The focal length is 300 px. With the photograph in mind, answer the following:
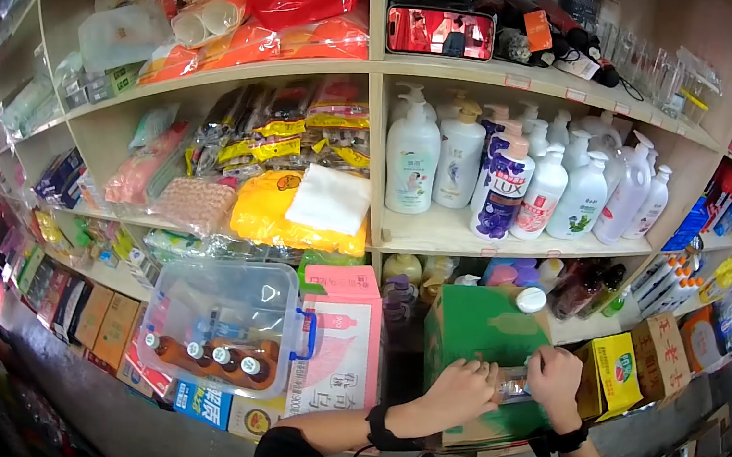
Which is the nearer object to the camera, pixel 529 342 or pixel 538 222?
pixel 529 342

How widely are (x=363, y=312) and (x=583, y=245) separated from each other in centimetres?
55.1

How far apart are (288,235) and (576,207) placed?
0.610m

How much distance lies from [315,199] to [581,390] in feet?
3.339

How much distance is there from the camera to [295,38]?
34.3 cm

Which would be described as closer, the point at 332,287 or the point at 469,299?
the point at 469,299

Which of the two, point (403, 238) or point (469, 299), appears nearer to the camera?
point (469, 299)

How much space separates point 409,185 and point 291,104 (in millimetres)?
318

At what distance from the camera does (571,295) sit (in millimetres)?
754

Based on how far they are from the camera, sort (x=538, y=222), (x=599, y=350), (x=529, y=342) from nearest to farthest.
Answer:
1. (x=529, y=342)
2. (x=538, y=222)
3. (x=599, y=350)

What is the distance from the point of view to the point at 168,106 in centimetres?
69.6

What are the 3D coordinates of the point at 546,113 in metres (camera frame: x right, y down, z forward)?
(0.442, -0.279, 0.591)

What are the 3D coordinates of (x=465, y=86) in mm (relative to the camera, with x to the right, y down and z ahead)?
(217, -311, 572)

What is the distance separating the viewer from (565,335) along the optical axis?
2.864ft

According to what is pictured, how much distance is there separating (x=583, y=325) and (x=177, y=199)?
140.6 centimetres

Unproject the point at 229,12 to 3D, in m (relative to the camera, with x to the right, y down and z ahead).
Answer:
(-0.205, -0.301, 0.307)

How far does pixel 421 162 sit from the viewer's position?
22.26 inches

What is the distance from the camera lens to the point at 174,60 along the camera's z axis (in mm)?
374

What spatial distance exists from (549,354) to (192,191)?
0.839 metres

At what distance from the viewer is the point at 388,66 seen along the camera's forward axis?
1.085 ft

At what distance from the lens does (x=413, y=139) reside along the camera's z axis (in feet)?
1.737

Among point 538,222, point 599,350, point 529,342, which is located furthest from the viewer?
point 599,350

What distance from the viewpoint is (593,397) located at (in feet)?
2.041
